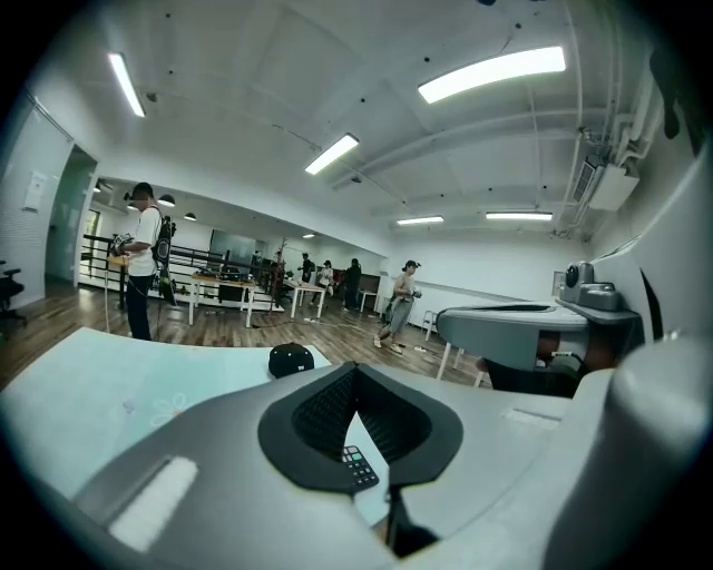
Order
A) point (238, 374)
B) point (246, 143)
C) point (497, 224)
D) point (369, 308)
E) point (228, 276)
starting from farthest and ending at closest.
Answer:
point (369, 308), point (497, 224), point (246, 143), point (228, 276), point (238, 374)

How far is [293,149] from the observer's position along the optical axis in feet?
9.357

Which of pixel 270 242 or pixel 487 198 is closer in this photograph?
pixel 487 198

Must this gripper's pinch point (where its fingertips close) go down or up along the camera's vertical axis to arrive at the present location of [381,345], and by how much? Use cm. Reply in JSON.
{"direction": "down", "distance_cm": 113.7}

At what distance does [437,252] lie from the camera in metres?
4.586

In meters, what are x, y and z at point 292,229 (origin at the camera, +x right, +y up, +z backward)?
(-2.421, 2.019, -6.078)

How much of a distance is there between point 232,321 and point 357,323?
2.783 meters

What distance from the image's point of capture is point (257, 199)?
3043mm

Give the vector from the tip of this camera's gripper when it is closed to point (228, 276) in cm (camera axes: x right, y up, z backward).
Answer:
(-190.3, 13.7, -206.2)

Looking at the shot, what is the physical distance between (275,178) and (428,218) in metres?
3.509

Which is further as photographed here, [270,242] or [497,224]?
[270,242]

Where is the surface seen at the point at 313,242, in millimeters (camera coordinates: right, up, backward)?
(-1693, 1628, -6583)

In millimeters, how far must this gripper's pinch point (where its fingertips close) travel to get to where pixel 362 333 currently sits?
3568

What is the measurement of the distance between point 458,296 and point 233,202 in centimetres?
572.0

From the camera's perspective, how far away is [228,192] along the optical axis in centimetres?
263.0

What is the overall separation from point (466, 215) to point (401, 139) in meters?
2.478

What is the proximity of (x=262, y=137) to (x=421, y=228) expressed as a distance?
15.887ft

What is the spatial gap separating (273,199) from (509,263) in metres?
5.672

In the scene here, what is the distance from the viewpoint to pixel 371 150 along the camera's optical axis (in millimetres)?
2625

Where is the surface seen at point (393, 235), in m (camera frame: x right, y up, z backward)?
(1.360, 1.666, -5.757)

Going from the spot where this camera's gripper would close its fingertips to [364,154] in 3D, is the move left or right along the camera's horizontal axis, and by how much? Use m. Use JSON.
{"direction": "right", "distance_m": 0.171}

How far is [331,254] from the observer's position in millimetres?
6534

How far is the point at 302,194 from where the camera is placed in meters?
3.650

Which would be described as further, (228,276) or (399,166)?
(399,166)

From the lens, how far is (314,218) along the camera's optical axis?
397.5 cm

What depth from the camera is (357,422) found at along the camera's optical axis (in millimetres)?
425

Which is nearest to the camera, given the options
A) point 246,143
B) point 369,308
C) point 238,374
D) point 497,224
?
point 238,374
